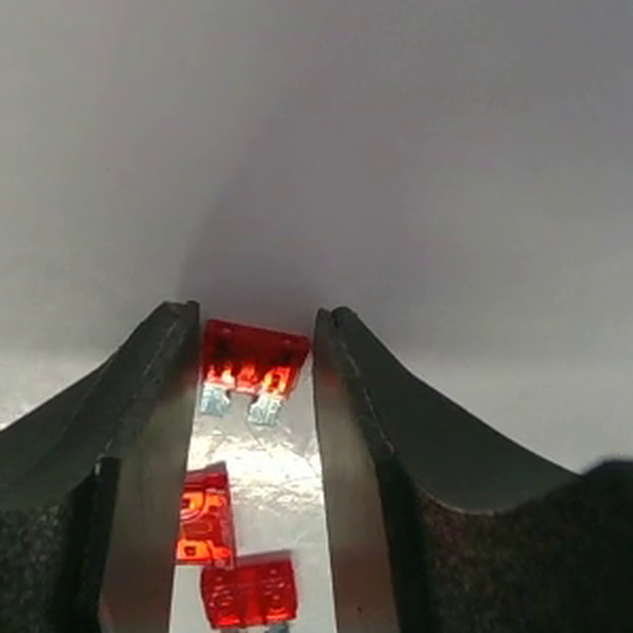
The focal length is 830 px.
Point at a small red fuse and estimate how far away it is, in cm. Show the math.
Pixel: (206, 502)
Endpoints: (206, 468), (206, 564)
Apparent size = 564 − 468 = 96 px
True size ≈ 2.0 cm
Distance from the camera = focal length × true size ÷ apparent size = 830 × 2.0 ÷ 96 = 17.3 cm
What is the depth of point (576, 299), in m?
0.153
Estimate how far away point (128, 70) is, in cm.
14.0
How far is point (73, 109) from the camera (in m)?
0.141
